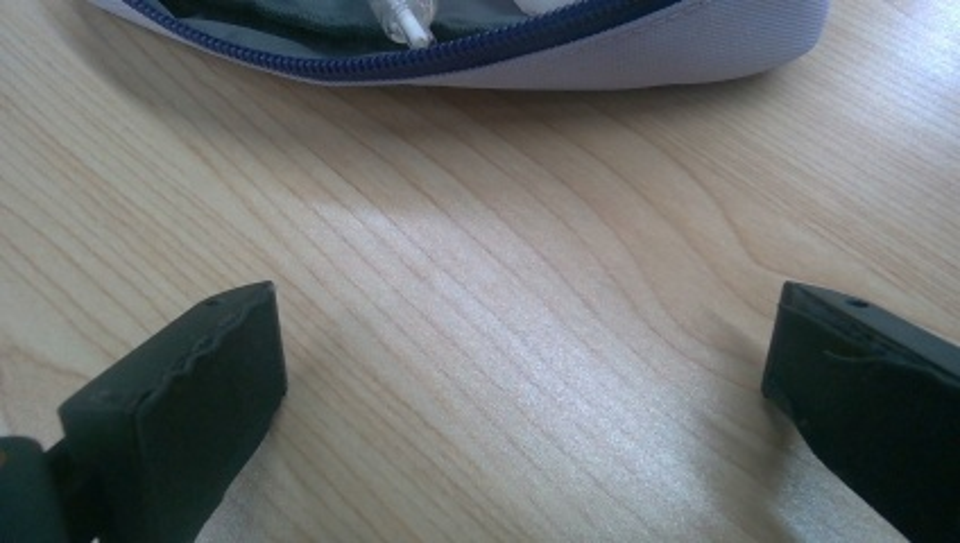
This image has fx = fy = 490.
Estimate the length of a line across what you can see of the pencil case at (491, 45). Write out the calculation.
Actual span ≈ 14.5 cm
Edges: (193, 45), (811, 45)
Span in pixels = 811 − 193 = 618 px
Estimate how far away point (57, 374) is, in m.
0.098
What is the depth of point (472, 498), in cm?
8.8
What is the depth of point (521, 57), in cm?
9.9
